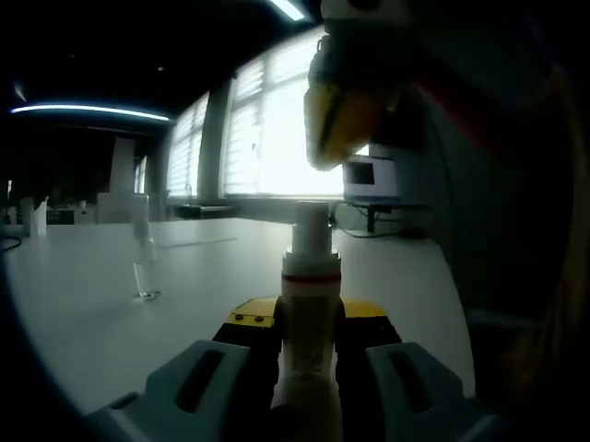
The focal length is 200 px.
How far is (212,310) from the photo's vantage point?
172 mm

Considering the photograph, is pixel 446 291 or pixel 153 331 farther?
pixel 446 291

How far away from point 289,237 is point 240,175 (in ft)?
5.368

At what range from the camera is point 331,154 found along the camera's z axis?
0.296 feet

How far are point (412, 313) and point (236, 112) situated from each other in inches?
102.71

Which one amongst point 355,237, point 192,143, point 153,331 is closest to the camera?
point 153,331

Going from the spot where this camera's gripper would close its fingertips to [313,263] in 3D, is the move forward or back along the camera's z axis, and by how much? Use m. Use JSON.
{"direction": "back", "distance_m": 0.037}

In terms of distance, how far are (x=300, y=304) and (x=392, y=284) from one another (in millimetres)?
209

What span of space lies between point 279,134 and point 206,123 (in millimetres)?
1591

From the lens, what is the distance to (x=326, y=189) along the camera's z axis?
1.498m

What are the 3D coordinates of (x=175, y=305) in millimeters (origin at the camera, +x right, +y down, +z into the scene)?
(-140, 100, 166)

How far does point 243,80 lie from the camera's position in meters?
2.113

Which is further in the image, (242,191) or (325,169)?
(242,191)

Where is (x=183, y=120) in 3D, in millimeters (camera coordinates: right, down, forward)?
(-2421, -1937, 3133)

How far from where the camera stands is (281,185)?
1.740 m

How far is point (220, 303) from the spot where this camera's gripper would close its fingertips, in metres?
0.122

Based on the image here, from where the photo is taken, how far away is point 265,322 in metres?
0.077

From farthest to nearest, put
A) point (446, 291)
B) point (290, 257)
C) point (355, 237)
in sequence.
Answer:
point (355, 237) → point (446, 291) → point (290, 257)

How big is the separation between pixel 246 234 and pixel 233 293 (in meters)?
0.462

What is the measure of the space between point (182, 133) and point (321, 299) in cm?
418.0

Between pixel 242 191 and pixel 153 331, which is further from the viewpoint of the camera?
pixel 242 191

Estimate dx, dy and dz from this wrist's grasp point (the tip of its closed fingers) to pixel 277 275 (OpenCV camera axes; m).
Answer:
(-0.037, 0.044, 0.168)

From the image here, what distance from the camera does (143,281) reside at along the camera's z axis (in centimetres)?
20.2

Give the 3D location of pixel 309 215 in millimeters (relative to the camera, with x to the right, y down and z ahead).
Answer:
(3, 0, 93)

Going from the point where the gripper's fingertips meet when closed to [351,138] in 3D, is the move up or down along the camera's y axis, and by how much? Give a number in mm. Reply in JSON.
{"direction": "up", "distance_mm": 89}

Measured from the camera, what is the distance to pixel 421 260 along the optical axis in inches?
13.74

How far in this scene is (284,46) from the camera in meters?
1.734
